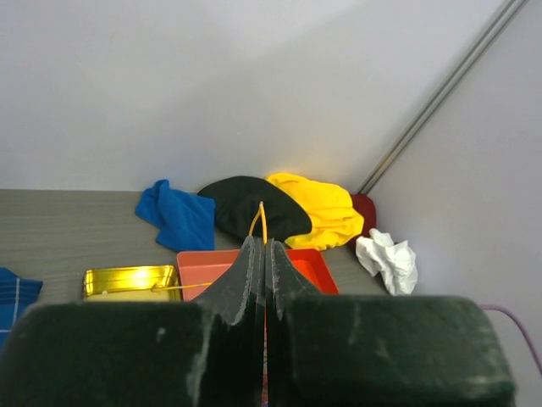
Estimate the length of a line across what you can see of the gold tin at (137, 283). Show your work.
Real span: about 17.5 cm
Opposite edges: (83, 283), (179, 283)
Span in the image = 179 - 83 = 96 px
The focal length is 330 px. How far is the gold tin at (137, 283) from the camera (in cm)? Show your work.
Depth = focal length * real span / span in the image = 330 * 17.5 / 96 = 60.2 cm
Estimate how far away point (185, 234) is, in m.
0.767
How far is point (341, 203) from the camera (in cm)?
98.9
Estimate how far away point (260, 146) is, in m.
0.859
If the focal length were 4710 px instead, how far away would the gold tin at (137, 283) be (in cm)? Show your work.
Depth = focal length * real span / span in the image = 4710 * 17.5 / 96 = 858.6 cm
